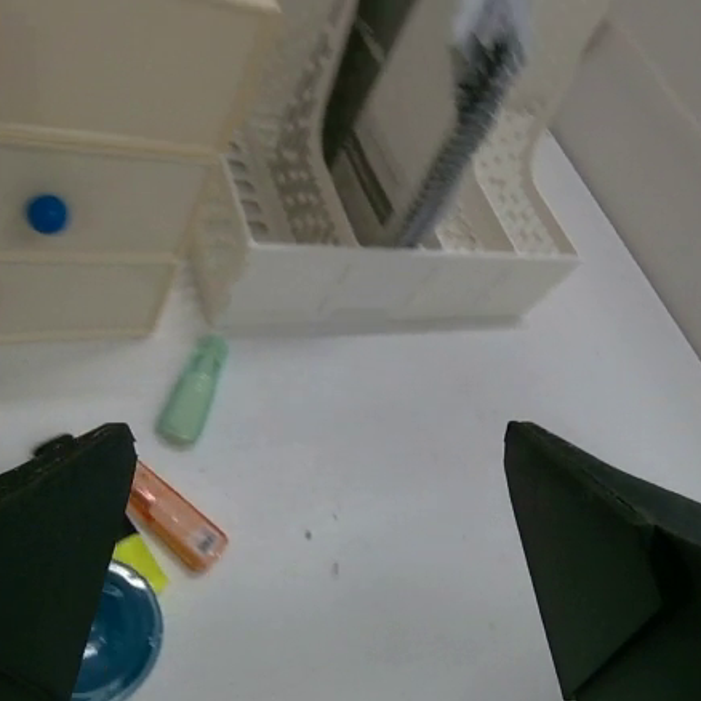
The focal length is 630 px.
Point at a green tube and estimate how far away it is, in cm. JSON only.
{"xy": [192, 389], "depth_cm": 41.0}
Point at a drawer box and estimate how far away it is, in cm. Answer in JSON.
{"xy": [13, 213], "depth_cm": 29.6}
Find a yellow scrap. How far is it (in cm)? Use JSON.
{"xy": [144, 554], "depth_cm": 34.0}
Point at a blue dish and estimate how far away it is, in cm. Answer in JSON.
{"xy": [109, 639], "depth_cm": 26.0}
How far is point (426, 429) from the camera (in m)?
0.49
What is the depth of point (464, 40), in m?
0.32
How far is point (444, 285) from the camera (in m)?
0.52
